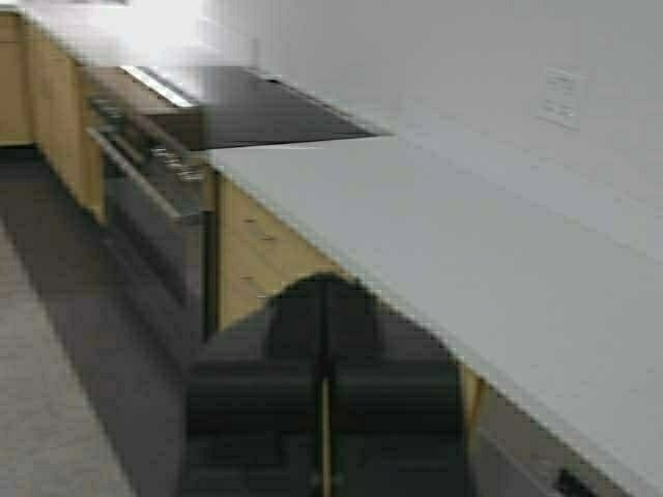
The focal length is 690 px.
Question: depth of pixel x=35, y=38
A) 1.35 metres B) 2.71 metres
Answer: B

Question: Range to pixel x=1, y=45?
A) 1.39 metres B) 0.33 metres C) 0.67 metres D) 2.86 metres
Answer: D

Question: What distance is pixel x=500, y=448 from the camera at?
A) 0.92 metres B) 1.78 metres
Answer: A

